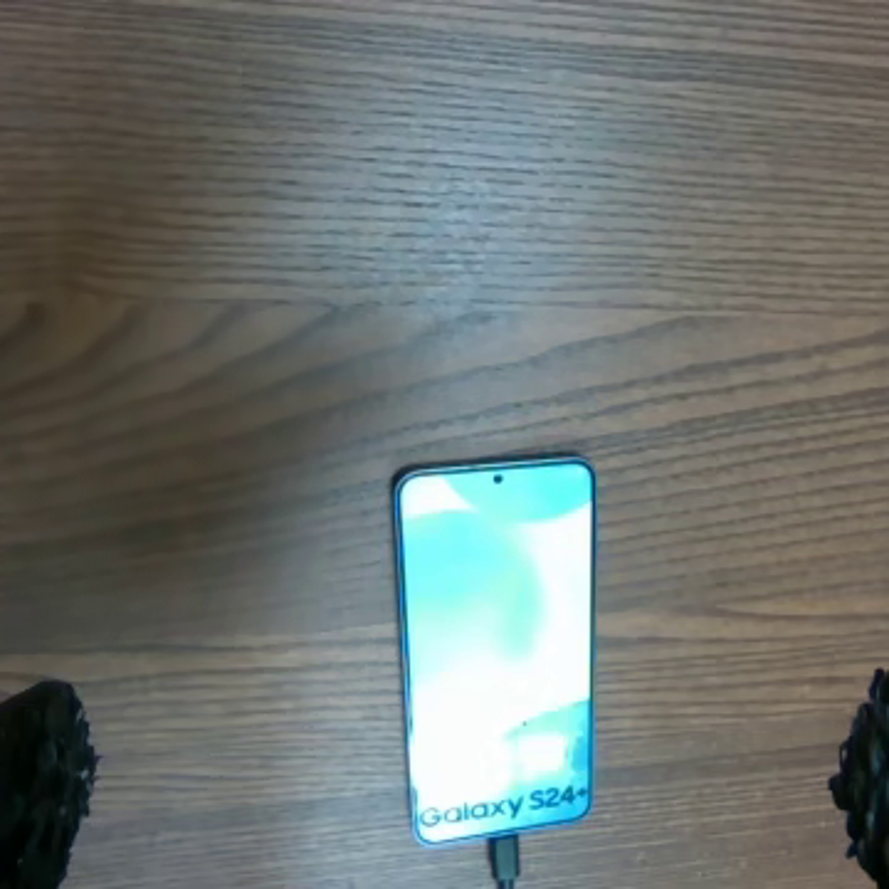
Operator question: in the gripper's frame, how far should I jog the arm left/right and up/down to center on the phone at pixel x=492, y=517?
4 mm right, then 80 mm down
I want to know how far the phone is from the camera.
about 294 mm
